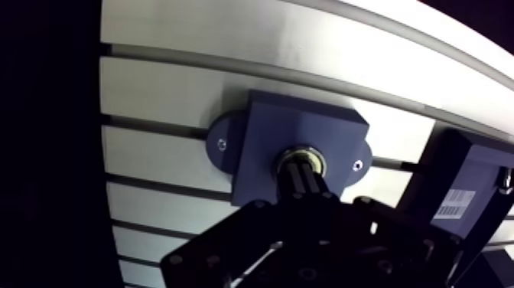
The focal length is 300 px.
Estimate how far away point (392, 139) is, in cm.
20.3
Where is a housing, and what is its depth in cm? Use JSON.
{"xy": [260, 142], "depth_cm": 17.3}
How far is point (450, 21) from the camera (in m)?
0.16
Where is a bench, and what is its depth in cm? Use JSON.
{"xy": [168, 92], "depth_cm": 18.3}
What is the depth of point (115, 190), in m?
0.22
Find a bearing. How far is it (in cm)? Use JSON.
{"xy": [306, 152], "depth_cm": 17.3}
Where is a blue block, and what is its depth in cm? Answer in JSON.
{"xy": [298, 134], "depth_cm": 17.1}
